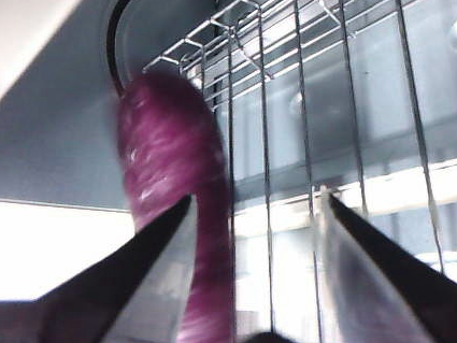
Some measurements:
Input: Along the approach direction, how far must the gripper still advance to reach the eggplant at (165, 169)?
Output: 0.073 meters
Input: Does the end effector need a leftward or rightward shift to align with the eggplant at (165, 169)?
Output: left
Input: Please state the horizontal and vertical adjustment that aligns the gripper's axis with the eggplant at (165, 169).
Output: 0.041 meters to the left, 0.022 meters down
